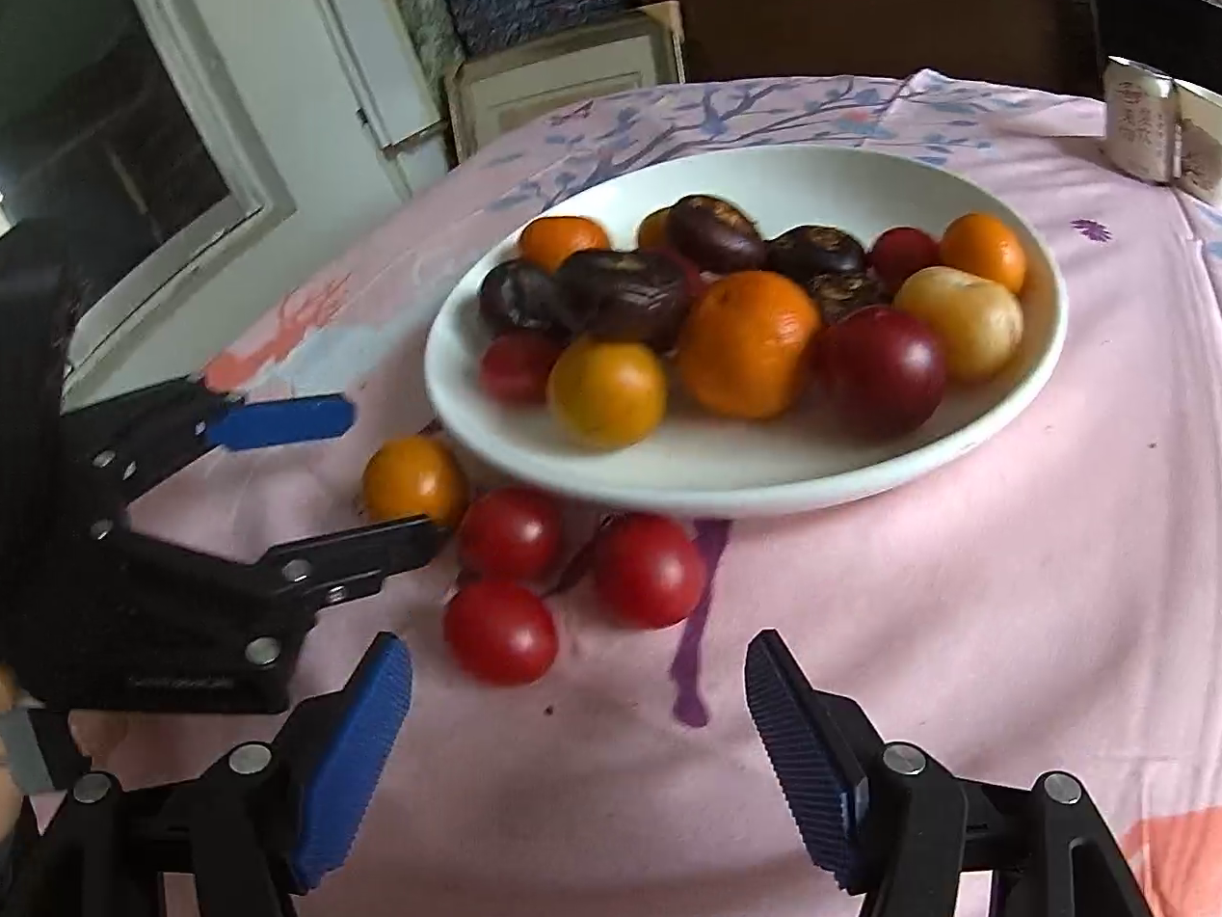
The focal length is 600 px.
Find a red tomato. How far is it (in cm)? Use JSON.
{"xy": [649, 569], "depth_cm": 14.4}
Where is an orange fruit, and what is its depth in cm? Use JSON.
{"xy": [750, 329], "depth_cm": 16.1}
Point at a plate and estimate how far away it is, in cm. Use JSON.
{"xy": [702, 464], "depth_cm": 18.2}
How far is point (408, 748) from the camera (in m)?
0.152
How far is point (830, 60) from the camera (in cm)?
86.6
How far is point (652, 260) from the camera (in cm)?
17.5
